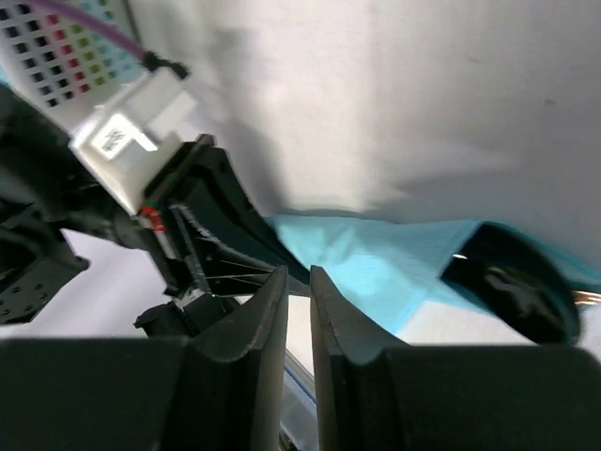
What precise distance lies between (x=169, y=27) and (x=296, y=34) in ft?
0.488

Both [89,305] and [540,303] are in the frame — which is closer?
[540,303]

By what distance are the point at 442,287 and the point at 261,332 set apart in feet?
0.307

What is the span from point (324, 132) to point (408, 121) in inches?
2.10

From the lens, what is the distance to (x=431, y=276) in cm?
14.9

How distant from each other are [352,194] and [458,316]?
0.256ft

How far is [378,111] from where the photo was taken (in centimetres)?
14.5

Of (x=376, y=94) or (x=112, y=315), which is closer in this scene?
(x=376, y=94)

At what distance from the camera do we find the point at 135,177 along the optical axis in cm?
20.0

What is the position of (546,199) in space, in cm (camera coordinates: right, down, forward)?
(7.4, -0.9, 11.0)

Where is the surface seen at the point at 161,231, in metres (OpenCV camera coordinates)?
(-0.083, 0.001, 0.216)

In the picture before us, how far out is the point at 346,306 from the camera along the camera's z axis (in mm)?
98

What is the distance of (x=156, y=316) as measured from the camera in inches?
21.35

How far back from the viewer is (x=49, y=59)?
26.5 cm

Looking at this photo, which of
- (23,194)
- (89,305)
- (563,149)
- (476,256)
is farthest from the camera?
(89,305)

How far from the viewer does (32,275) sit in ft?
0.803

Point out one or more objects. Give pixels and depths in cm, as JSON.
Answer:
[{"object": "napkin", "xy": [376, 268], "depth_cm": 17.5}, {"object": "dark oval spoon bowl", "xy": [512, 294], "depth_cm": 12.4}]

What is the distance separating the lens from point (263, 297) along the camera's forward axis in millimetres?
106
